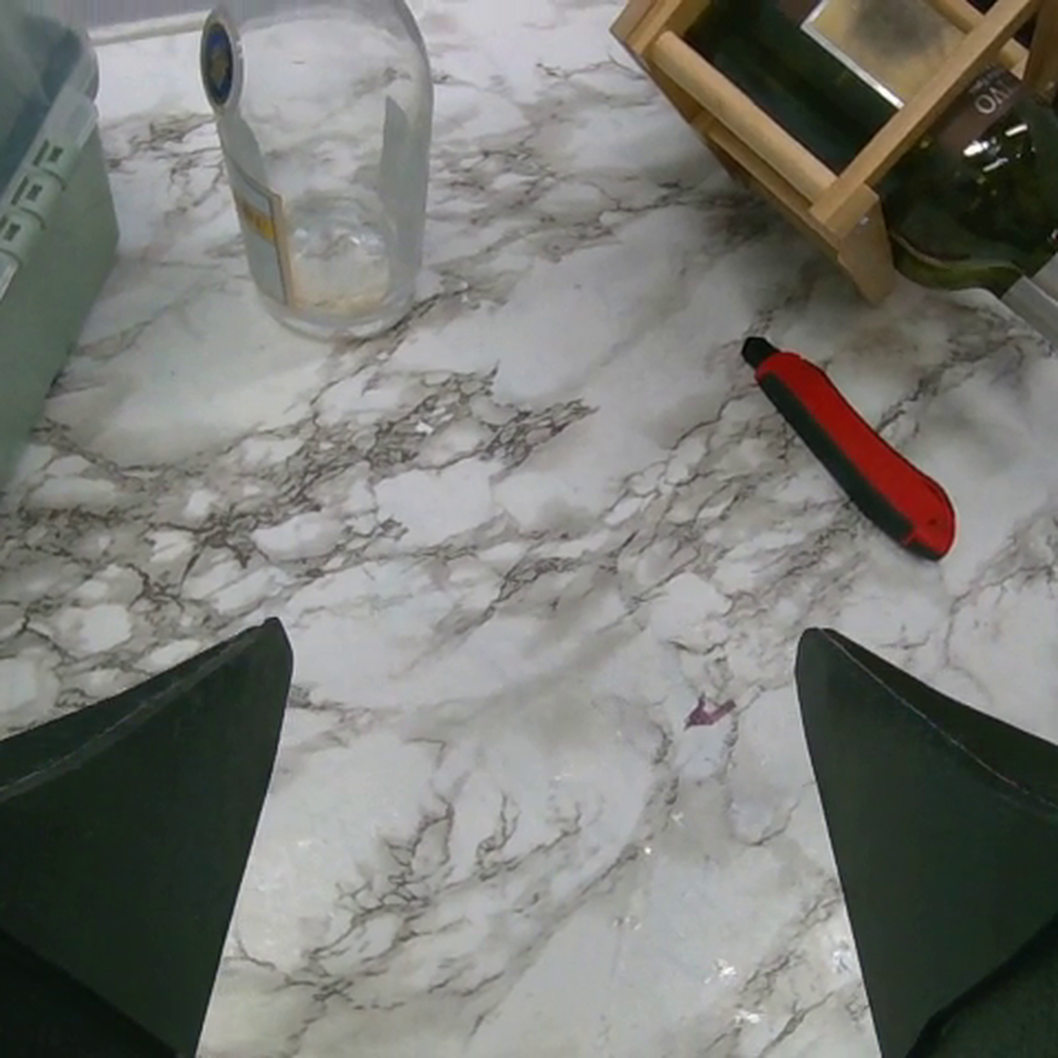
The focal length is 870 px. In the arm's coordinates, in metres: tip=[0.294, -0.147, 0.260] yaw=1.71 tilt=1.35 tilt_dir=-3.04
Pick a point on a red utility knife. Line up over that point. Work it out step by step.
Red utility knife: at (889, 490)
Where the gripper would land: (456, 841)
Offset right in the image ≈ 0.214 m
Offset up in the image ≈ 0.180 m
Image right, in the arm's axes = (cos(yaw), sin(yaw)) = (cos(1.71), sin(1.71)) = (-0.139, 0.990)
Image up, in the arm's axes = (-sin(yaw), cos(yaw)) = (-0.990, -0.139)
Move = offset right * image right + offset up * image up = 0.214 * (-0.139, 0.990) + 0.180 * (-0.990, -0.139) = (-0.208, 0.187) m
Goal = tip + move = (0.294, -0.147) + (-0.208, 0.187) = (0.086, 0.040) m
Length of the move = sqrt((-0.208)^2 + 0.187^2) = 0.280 m
Lined up to begin with (within 0.02 m)? 0.280 >= 0.02, so no
